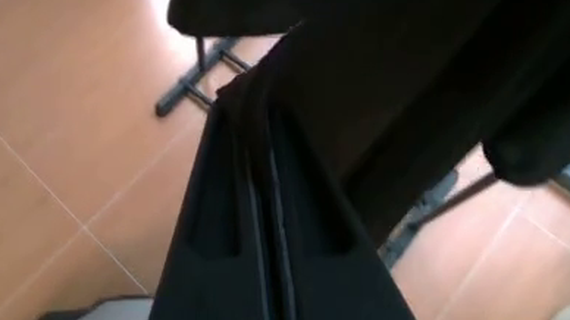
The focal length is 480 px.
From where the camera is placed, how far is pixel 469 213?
132.5cm

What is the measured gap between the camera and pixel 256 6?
25.73 inches

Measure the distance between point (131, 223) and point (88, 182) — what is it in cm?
17.6

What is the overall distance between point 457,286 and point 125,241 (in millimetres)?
848

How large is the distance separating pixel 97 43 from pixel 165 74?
253 millimetres

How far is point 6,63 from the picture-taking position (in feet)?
4.550

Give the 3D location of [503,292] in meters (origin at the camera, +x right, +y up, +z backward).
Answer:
(0.526, -0.321, -1.269)

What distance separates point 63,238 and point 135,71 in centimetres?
54.0

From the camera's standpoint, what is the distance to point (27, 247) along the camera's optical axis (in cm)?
121.2

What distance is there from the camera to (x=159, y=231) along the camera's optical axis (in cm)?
125.8

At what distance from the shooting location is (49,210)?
1251 millimetres

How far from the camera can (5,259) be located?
119.8 cm

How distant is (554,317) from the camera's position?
1260 mm

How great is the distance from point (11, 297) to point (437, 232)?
3.657 feet

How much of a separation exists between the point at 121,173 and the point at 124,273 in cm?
27.6

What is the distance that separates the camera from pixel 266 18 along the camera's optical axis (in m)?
0.676

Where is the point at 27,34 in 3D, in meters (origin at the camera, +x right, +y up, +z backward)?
(-0.835, 0.407, -1.425)

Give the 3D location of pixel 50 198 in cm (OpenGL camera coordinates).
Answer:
(-65.2, -11.1, -126.3)
